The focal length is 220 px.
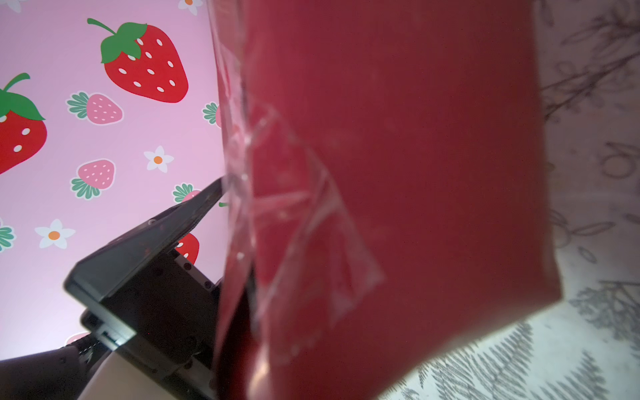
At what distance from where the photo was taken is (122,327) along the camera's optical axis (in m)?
0.111

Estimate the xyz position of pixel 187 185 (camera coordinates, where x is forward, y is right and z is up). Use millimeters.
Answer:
(609, -351, 24)

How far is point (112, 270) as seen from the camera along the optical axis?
4.11 inches

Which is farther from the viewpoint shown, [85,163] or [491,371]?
[85,163]

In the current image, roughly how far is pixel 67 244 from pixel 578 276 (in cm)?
79.3

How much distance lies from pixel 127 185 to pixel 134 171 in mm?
36

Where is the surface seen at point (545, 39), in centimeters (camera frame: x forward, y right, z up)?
(6.8, 6.9, 4.4)

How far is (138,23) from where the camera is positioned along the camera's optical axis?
550 mm

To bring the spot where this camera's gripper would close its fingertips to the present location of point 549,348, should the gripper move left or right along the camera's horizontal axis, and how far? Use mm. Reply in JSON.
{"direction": "right", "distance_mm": 90}

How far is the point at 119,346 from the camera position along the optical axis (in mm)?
115

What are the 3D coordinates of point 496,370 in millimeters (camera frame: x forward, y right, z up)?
(107, 86, -79)

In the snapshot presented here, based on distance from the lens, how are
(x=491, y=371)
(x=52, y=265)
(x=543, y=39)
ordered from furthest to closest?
(x=52, y=265)
(x=491, y=371)
(x=543, y=39)

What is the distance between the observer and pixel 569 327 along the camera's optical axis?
0.079 meters

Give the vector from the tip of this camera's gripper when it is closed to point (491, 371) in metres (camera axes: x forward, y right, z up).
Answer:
(0.015, 0.087, -0.031)

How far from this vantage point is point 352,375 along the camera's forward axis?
5.5cm

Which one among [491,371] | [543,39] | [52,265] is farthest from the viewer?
[52,265]

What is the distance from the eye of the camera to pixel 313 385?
56 millimetres

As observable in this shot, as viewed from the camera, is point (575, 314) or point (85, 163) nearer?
point (575, 314)

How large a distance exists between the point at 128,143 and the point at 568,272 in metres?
0.740

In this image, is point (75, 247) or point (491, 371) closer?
point (491, 371)

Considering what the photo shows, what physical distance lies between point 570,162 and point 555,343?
0.211 ft

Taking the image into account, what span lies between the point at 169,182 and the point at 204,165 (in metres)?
0.094

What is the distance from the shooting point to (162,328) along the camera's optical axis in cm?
12.2

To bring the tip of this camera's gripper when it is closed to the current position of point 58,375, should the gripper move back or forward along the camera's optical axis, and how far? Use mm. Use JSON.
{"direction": "forward", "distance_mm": 41}

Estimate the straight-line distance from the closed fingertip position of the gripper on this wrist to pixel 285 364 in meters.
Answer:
0.039

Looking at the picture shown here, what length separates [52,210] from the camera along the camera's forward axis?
1.636 ft

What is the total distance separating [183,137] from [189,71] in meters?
0.166
